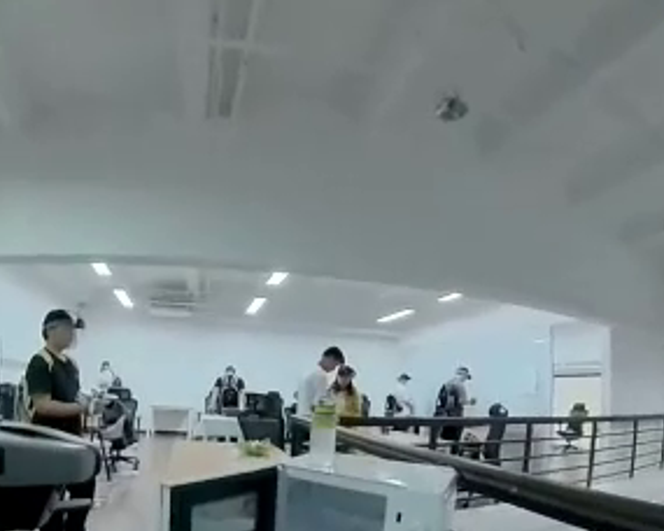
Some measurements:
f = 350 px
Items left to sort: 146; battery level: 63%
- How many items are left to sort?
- 146 items
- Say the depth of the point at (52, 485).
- 0.16 m
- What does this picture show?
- It shows a bright white indoor workspace with several people standing around, office chairs, a dark railing and a clear bottle in the foreground.
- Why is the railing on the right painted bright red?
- The railing is not bright red; it is dark, close to black.
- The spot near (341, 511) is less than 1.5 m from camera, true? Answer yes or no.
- yes
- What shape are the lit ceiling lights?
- The lit ceiling lights are rectangular.
